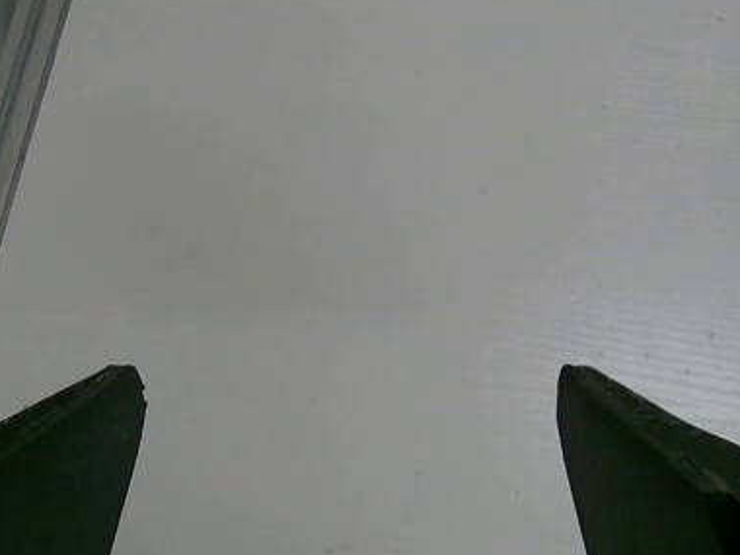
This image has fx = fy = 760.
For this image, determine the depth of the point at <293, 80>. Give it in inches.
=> about 16.6 in
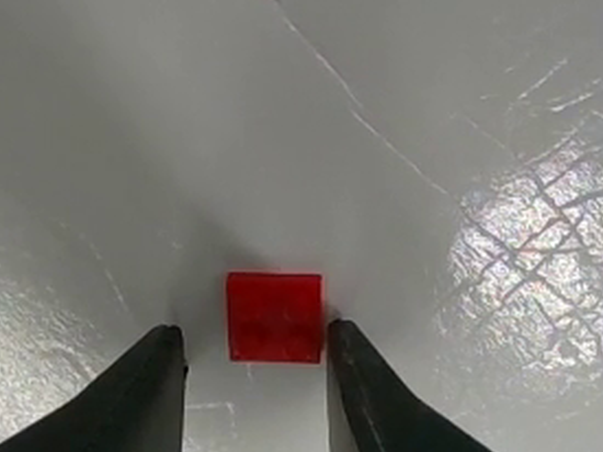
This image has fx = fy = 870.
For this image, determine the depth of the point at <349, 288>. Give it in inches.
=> about 5.8 in
